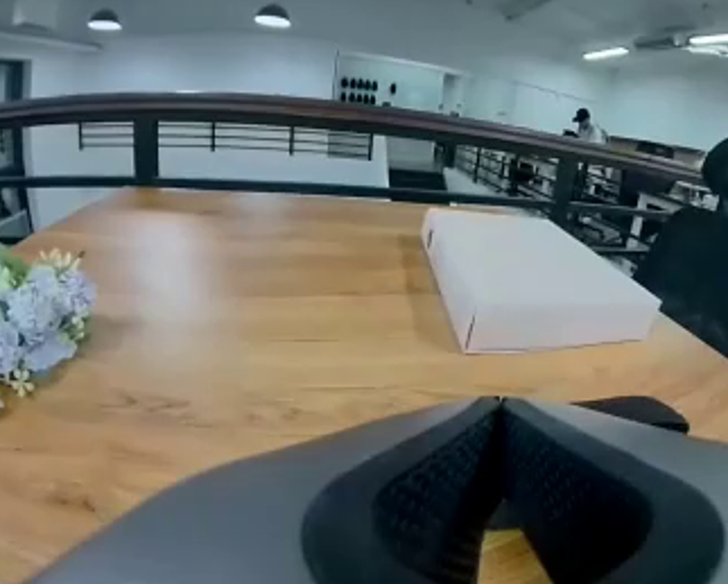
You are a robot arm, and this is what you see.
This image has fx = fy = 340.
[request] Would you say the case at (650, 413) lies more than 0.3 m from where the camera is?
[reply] No.
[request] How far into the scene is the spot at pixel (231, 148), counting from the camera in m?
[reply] 5.127 m.
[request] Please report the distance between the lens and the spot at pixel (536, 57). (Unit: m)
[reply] 4.118 m.
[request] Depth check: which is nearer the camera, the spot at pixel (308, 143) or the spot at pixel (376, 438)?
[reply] The spot at pixel (376, 438).
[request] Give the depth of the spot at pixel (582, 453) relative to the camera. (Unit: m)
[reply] 0.066 m.
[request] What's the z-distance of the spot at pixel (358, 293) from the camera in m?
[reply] 0.434 m.
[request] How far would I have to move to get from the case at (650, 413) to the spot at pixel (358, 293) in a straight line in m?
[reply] 0.334 m.
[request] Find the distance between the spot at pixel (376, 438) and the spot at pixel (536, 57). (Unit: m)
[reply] 6.043 m.
